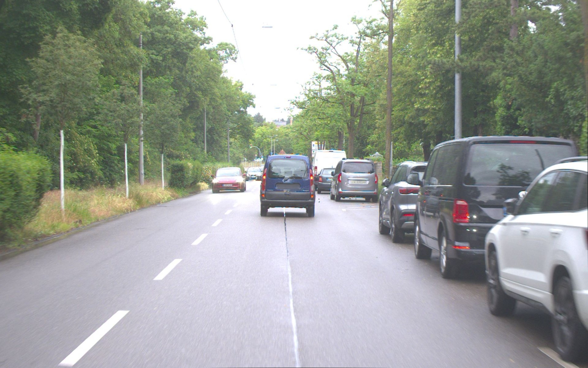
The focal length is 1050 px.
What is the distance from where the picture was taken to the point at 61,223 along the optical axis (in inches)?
948

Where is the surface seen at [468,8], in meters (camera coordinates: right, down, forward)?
(7.87, -7.63, 46.91)

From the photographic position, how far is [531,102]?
1160 inches

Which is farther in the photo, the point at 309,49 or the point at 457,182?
the point at 309,49

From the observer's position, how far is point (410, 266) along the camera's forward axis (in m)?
15.9

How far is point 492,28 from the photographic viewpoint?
152 ft

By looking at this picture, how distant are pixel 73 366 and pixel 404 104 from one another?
5679cm

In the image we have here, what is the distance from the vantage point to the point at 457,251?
13.9 metres

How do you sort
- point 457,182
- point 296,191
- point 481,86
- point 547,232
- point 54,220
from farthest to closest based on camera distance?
point 481,86 → point 296,191 → point 54,220 → point 457,182 → point 547,232

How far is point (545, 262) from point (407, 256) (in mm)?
8760

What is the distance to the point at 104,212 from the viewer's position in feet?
97.4

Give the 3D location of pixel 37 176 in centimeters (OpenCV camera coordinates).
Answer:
(-490, -7, 2022)

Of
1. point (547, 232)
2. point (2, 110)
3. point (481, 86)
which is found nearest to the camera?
point (547, 232)

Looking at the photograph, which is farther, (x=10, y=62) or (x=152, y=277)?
(x=10, y=62)

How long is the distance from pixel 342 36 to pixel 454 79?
31.6 m

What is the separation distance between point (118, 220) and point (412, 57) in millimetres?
35461

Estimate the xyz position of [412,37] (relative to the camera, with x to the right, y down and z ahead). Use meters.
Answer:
(7.08, -8.34, 61.88)

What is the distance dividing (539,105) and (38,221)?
45.4ft

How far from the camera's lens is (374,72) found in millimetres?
78174

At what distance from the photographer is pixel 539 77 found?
28922 millimetres

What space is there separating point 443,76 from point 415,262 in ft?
106

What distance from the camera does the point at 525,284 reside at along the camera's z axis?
31.9 feet

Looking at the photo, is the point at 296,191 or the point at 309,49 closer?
the point at 296,191
